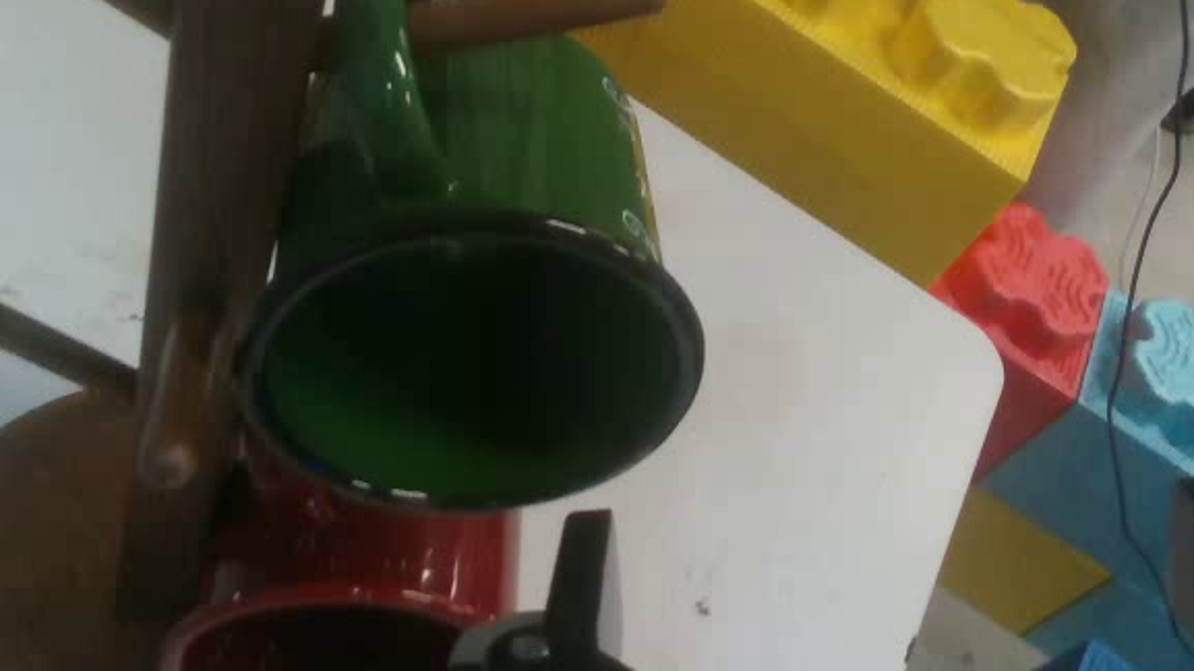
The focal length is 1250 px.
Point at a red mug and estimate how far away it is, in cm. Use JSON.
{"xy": [319, 582], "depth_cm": 30.7}
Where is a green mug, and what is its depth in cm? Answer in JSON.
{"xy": [476, 338], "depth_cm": 31.0}
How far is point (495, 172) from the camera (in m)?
0.229
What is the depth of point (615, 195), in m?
0.244
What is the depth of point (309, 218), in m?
0.233
